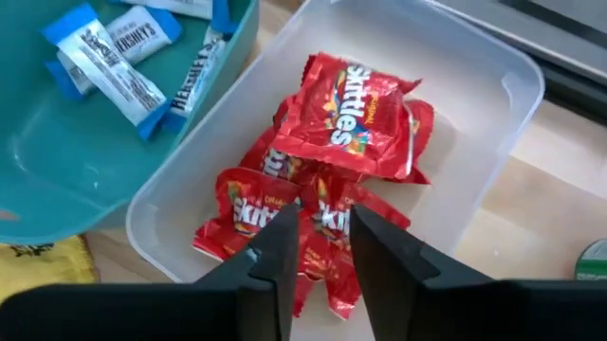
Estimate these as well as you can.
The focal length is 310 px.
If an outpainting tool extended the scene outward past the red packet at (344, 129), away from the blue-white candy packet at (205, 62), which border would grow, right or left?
Right
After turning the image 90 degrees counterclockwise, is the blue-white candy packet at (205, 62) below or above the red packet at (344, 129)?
Below
